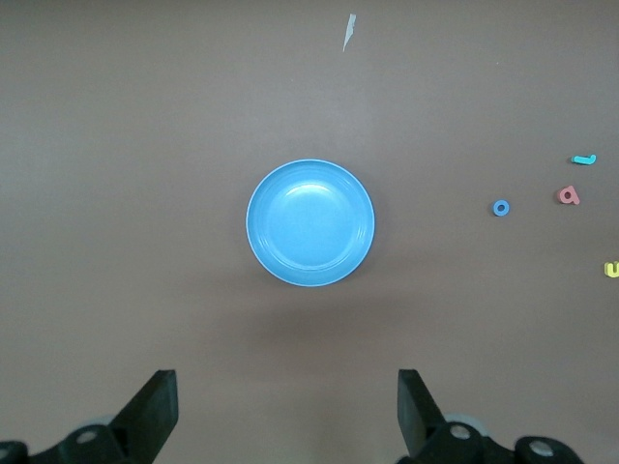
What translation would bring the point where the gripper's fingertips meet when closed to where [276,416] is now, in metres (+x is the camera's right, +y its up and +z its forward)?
(-0.053, -0.249, 0.481)

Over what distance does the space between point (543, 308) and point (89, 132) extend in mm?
783

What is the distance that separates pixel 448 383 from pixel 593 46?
0.57m

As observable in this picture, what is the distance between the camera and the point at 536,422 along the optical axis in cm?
63.9

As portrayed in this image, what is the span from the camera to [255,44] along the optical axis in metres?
0.56

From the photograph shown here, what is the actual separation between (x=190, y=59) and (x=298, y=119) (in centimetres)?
18.7

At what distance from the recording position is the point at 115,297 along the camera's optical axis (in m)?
0.62

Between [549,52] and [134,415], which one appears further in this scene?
[549,52]

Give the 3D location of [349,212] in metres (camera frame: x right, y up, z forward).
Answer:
(0.058, 0.038, 0.586)

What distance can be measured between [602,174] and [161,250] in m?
0.71

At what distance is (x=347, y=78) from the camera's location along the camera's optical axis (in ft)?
1.86

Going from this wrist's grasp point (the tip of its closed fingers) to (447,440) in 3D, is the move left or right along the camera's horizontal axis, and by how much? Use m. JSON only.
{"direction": "right", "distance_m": 0.047}

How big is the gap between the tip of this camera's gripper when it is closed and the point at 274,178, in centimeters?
43.9

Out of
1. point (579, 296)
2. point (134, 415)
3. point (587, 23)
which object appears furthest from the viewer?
point (579, 296)

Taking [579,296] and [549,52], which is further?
[579,296]

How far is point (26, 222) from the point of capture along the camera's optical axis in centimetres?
60.4

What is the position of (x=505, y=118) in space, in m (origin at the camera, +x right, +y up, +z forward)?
(0.296, 0.181, 0.572)

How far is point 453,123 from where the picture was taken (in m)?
0.57

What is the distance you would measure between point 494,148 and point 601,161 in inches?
6.63

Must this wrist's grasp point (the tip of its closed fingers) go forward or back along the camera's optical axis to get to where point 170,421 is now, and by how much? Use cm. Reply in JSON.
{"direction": "back", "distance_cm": 2.2}

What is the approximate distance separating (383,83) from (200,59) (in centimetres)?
28.0

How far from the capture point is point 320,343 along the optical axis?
2.049 ft

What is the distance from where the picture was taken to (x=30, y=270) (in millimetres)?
615

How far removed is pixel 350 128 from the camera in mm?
577

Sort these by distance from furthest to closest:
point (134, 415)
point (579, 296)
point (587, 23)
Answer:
point (579, 296) → point (587, 23) → point (134, 415)

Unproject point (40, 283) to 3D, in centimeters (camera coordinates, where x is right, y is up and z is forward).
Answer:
(-45.3, -7.9, 61.8)

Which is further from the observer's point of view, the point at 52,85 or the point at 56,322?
the point at 56,322
